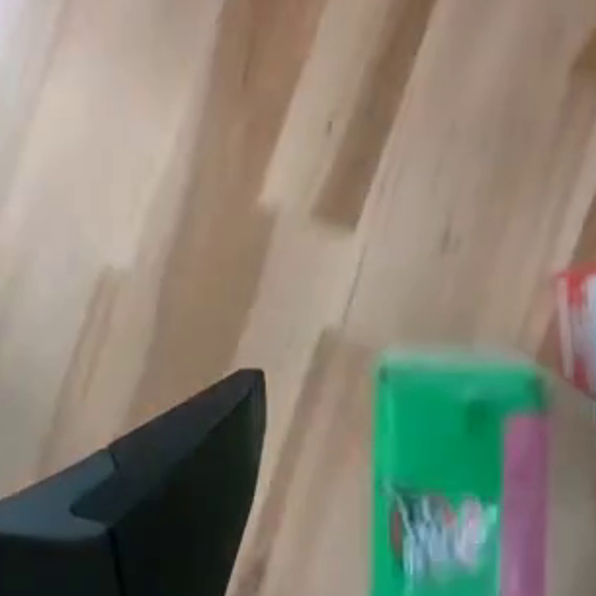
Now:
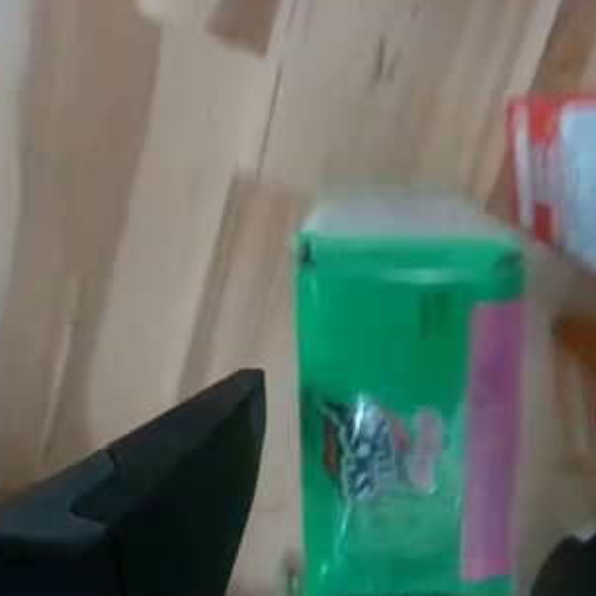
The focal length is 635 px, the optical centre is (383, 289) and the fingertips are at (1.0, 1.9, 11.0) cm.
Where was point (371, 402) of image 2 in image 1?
[428, 489]
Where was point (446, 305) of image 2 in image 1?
[485, 413]
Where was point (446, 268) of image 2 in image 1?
[484, 385]
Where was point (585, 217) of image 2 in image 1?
out of view
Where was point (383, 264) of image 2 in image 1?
[438, 381]
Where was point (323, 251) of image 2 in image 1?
[394, 370]
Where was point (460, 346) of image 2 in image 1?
[496, 446]
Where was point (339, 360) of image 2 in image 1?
[403, 454]
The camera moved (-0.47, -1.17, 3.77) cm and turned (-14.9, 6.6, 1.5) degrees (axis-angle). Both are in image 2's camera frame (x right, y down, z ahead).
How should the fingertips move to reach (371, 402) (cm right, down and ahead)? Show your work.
Same point in image 1: (428, 489)
Lens distortion: small
With the camera's turn undone = (428, 489) rotated by (14.9, -6.6, -1.5) degrees = (357, 317)
Shift in y = 317 - 402 = -85 px
Pixels from centre = 317 - 289 = 28 px
Depth = (focal length * move down - pixels from centre * move ahead) / shift = (635 * (-1.17) - 28 * 3.77) / (-85) = (-742.95 - 105.56) / (-85) = -848.51 / (-85) = 10.0 cm
Right of the camera = (x - centre x) * depth / focal length = (371 - 383) * 10.0 / 635 = -0.2 cm
Down from the camera = (y - centre y) * depth / focal length = (402 - 289) * 10.0 / 635 = 1.8 cm
Offset = (right, down, depth) - fingertips = (-0.2, 1.8, 10.0) - (1.0, 1.9, 11.0) = (-1.2, -0.1, -1.0) cm
Between the fingers? yes
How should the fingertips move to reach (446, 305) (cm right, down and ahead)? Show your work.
Same point in image 1: (485, 413)
Lens distortion: small
With the camera's turn undone = (485, 413) rotated by (14.9, -6.6, -1.5) degrees = (411, 244)
Shift in y = 244 - 305 = -61 px
Pixels from centre = 244 - 289 = -45 px
Depth = (focal length * move down - pixels from centre * move ahead) / shift = (635 * (-1.17) - (-45) * 3.77) / (-61) = (-742.95 - (-169.65)) / (-61) = -573.3 / (-61) = 9.4 cm
Right of the camera = (x - centre x) * depth / focal length = (446 - 383) * 9.4 / 635 = 0.9 cm
Down from the camera = (y - centre y) * depth / focal length = (305 - 289) * 9.4 / 635 = 0.2 cm
Offset = (right, down, depth) - fingertips = (0.9, 0.2, 9.4) - (1.0, 1.9, 11.0) = (-0.1, -1.7, -1.6) cm
Between the fingers? no
